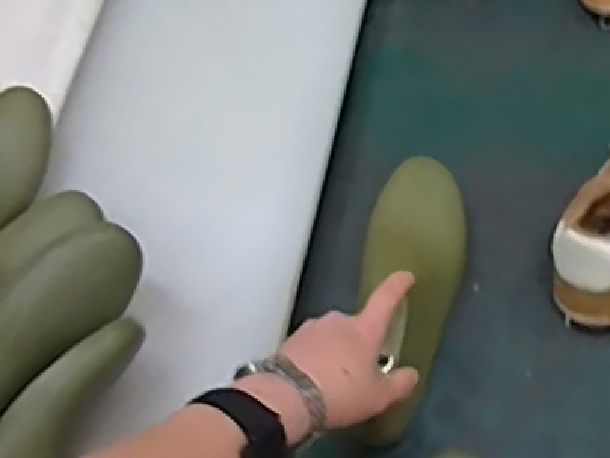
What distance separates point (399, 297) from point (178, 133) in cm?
25.5

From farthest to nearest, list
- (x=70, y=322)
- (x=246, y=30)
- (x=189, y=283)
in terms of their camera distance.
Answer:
1. (x=246, y=30)
2. (x=189, y=283)
3. (x=70, y=322)

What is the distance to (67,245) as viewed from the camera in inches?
25.40

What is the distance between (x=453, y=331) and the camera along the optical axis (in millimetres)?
726

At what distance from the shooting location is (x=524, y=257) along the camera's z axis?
2.471 feet

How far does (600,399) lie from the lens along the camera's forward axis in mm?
671

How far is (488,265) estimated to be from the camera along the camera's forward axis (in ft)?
2.462

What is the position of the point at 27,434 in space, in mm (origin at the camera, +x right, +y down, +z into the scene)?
(-174, 129, 574)

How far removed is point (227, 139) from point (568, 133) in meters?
0.311

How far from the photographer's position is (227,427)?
489 millimetres

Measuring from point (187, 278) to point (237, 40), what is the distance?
0.268m

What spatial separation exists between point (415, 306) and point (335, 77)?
0.819 ft

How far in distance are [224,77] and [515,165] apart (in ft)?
0.898

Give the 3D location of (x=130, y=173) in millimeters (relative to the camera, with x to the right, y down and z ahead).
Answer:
(-139, -44, 730)

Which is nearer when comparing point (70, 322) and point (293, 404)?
point (293, 404)

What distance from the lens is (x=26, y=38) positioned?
0.851m

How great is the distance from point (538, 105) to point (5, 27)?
50.1 cm

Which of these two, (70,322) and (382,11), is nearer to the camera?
(70,322)

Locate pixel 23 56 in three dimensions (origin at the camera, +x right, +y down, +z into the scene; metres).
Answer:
(-0.256, -0.157, 0.838)

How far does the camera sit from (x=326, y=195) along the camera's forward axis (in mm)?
770

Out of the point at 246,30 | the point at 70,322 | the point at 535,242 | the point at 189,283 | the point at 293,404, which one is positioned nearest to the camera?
the point at 293,404

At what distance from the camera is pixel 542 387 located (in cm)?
68.5

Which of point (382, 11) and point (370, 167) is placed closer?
point (370, 167)
